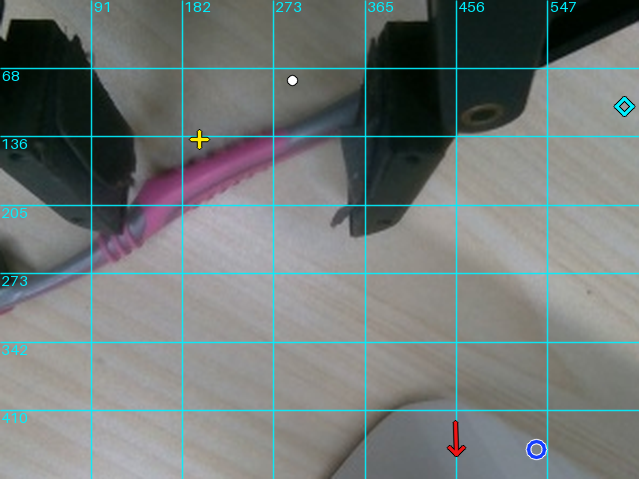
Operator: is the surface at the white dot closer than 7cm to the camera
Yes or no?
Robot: No.
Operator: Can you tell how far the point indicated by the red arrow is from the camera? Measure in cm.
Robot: Approximately 10.6cm.
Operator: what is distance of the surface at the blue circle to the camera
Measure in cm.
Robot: Approximately 12.4cm.
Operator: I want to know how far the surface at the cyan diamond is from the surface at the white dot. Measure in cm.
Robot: Approximately 8.0cm.
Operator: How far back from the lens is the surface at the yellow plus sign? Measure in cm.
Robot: Approximately 11.3cm.
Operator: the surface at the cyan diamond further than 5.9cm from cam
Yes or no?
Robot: Yes.
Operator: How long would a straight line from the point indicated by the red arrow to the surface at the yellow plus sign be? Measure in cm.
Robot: Approximately 9.4cm.
